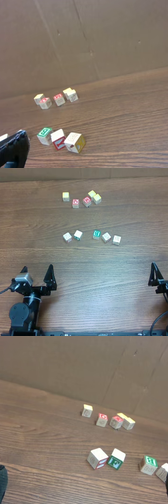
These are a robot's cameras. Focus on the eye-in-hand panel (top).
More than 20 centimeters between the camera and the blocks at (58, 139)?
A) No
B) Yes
B)
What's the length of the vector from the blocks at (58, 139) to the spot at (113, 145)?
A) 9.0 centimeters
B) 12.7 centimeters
B)
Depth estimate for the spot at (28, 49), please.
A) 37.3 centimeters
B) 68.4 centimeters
B)
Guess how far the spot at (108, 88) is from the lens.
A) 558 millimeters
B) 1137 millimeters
A)
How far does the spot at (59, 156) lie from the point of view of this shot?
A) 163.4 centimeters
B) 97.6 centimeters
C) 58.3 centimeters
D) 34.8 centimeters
D)
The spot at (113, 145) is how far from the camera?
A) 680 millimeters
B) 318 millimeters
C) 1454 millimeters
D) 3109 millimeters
B)
